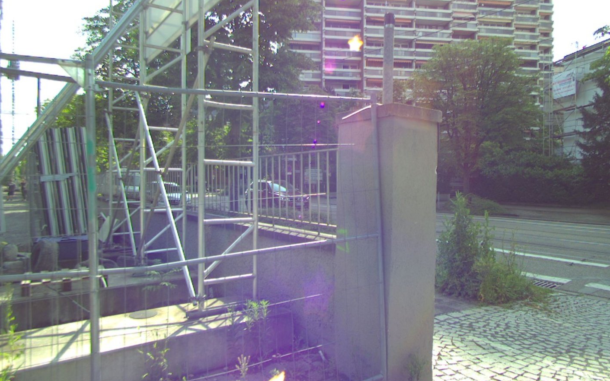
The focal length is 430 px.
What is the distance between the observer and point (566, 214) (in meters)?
20.4

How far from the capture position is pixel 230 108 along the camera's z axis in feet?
48.0

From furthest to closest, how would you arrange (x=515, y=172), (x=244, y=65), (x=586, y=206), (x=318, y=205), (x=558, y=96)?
(x=558, y=96) → (x=515, y=172) → (x=586, y=206) → (x=244, y=65) → (x=318, y=205)

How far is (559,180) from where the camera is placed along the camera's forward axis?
2592 cm

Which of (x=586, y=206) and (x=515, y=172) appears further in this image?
(x=515, y=172)

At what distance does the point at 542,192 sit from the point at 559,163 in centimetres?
359

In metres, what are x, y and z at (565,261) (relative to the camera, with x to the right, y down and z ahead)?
(5.35, 1.40, 8.88)

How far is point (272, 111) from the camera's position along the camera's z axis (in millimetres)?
38947

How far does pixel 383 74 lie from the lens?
3.09m

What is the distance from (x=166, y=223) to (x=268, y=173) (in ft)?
8.84

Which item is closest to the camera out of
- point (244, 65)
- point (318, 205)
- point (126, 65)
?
point (318, 205)

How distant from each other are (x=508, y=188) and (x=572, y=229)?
1496cm

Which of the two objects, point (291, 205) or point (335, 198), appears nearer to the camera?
point (335, 198)

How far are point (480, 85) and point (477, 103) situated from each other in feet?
5.85

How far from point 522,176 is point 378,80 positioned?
27.8 m

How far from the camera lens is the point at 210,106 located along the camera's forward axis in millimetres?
15081

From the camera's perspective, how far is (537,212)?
21.8m

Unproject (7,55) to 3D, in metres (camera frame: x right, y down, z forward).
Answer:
(-1.28, -0.56, 1.82)

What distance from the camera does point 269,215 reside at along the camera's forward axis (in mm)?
4414

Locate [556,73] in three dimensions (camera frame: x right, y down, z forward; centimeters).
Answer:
(2111, -947, 3582)

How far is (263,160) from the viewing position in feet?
14.8

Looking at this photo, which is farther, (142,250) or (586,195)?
(586,195)

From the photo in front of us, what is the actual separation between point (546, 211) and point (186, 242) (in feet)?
73.3
